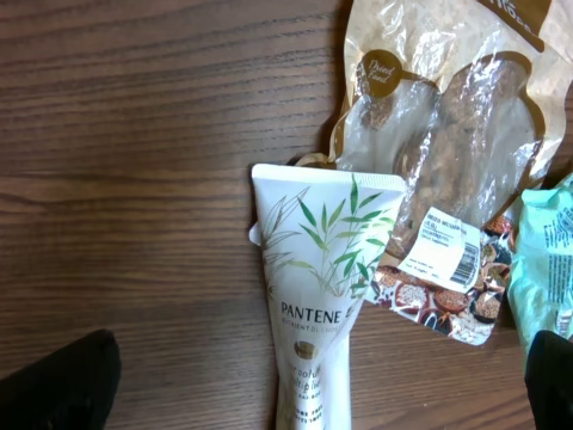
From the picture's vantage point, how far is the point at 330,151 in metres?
0.207

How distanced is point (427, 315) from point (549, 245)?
0.293 ft

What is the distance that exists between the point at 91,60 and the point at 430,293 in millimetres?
216

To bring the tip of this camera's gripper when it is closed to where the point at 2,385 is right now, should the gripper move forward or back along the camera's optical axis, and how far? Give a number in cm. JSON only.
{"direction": "back", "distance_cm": 2.4}

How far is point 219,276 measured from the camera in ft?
0.736

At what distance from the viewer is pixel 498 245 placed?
0.724ft

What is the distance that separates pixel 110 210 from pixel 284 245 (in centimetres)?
9.3

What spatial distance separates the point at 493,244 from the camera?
0.220 meters

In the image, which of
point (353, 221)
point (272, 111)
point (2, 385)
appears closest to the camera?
point (2, 385)

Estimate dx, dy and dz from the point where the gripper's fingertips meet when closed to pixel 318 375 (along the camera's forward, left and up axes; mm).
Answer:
(107, -10, -50)

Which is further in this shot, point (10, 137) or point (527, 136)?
point (527, 136)

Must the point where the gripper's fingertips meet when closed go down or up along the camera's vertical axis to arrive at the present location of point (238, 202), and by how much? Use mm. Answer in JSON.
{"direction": "up", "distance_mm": 41}

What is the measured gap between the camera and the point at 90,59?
19.6cm

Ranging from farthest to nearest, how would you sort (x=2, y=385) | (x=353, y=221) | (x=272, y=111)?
(x=272, y=111)
(x=353, y=221)
(x=2, y=385)

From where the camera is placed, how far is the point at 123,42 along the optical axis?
19.7 cm

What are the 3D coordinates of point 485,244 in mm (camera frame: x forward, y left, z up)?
(218, -117, -17)

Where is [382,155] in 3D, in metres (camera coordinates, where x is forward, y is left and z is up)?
(0.206, -0.052, 0.032)

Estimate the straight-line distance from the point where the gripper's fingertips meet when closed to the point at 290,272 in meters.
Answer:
0.104

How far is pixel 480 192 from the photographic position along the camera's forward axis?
0.214m

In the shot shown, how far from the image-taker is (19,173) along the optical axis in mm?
200

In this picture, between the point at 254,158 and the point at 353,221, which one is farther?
the point at 254,158

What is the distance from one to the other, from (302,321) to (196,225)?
7.8cm

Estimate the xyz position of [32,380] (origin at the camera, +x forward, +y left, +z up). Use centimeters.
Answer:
(7.3, 4.6, -3.0)

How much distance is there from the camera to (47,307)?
0.698ft

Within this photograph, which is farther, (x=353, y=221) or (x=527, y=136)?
(x=527, y=136)

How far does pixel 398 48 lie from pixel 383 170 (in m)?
0.063

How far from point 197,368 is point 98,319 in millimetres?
61
